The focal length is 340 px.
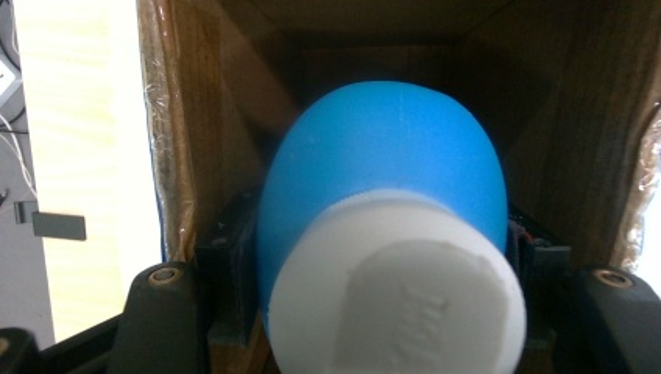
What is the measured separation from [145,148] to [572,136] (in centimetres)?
25.9

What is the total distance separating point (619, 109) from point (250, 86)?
94 millimetres

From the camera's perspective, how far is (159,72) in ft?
0.201

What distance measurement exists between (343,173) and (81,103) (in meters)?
0.275

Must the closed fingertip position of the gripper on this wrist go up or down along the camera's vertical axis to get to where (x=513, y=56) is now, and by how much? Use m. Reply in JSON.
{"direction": "up", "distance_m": 0.049}

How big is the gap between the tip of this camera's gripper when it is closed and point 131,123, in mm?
214

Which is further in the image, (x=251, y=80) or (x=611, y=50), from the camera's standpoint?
(x=251, y=80)

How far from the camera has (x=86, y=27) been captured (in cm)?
24.4

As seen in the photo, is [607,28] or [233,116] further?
[233,116]

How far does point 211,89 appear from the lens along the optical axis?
0.078 m

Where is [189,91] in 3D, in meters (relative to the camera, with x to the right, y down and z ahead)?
(-0.030, -0.021, 0.072)

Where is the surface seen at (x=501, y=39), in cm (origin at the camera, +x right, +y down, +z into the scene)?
(6.4, -5.5, 12.6)

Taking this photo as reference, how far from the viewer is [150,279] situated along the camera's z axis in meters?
0.069

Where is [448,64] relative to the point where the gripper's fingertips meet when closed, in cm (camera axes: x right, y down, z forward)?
(6.7, -8.8, 10.8)

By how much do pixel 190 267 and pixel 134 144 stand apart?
0.722 feet

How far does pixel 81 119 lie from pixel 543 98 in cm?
30.3

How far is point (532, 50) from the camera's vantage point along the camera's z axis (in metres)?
0.105

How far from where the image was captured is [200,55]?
65 mm

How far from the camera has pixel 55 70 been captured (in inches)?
10.00

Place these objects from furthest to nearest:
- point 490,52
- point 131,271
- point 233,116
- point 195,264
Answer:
point 131,271 → point 490,52 → point 233,116 → point 195,264

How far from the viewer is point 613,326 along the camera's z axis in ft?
0.177

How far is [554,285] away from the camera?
71mm

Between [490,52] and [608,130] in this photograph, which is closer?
[608,130]

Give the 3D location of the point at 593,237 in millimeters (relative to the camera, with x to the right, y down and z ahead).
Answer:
(49, 9, 62)

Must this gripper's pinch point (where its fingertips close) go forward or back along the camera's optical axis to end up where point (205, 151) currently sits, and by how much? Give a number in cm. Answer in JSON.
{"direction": "back", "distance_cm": 3.0}

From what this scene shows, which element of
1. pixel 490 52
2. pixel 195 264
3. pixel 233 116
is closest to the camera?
pixel 195 264

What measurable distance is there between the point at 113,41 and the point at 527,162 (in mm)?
275
